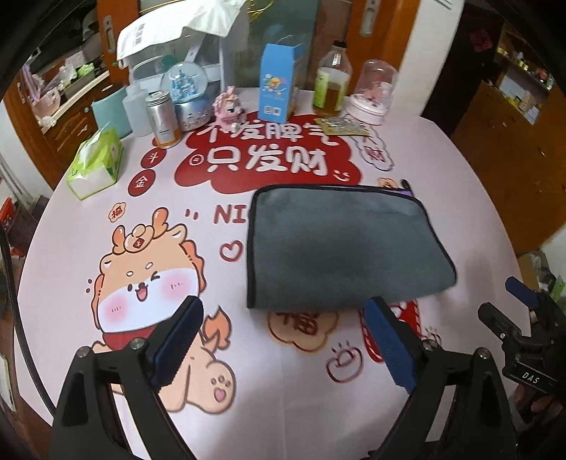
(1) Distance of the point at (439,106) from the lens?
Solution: The range from the camera to the point at (439,106) is 189.2 cm.
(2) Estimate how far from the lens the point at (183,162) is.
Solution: The z-distance from the camera to the point at (183,162) is 34.4 cm.
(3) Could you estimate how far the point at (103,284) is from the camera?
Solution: The camera sees the point at (103,284) at a depth of 22.4 cm.
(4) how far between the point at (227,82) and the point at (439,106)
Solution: A straight line from the point at (227,82) to the point at (439,106) would be 300.1 cm long.
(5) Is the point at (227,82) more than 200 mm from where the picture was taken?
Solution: yes
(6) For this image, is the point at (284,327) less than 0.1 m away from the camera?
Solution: no
